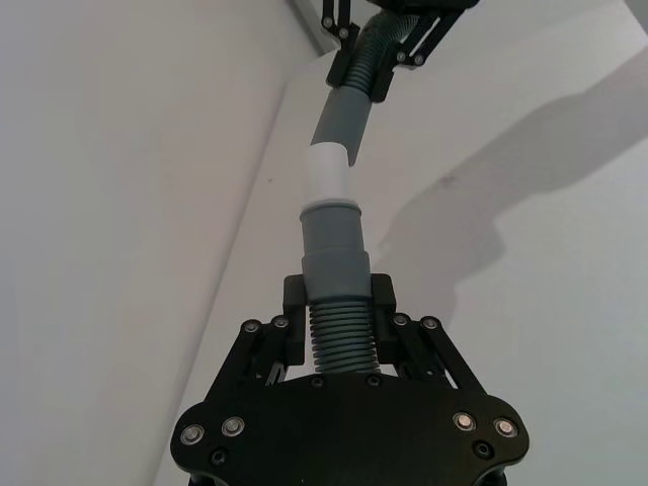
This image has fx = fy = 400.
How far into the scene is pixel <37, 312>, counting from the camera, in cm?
It's 31.5 cm away.

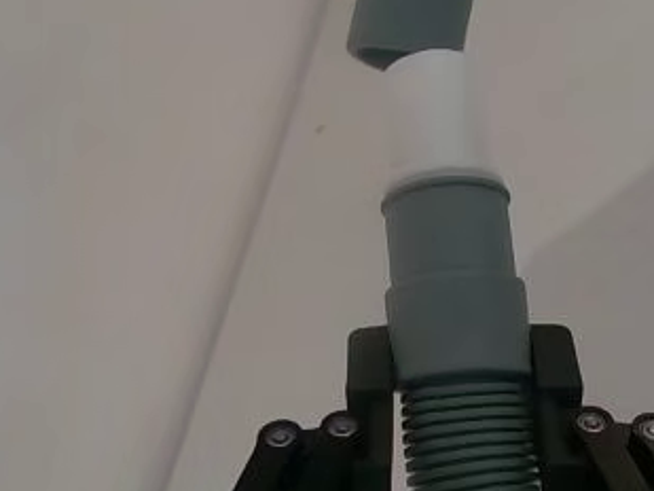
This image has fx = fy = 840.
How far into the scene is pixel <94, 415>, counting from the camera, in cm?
It's 44.2 cm away.

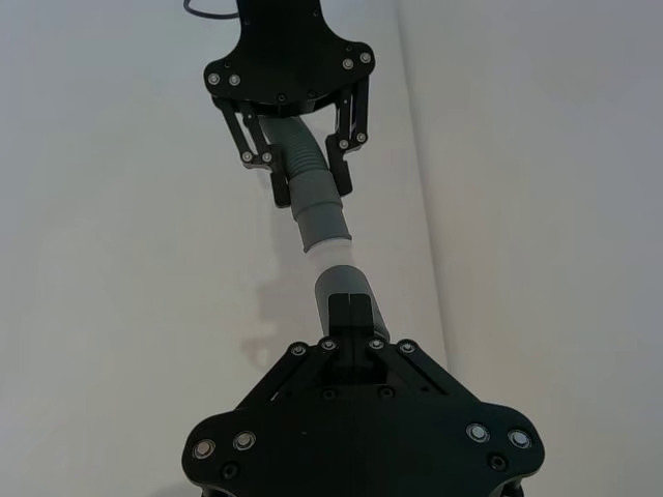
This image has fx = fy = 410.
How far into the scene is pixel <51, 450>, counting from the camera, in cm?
It's 28.1 cm away.

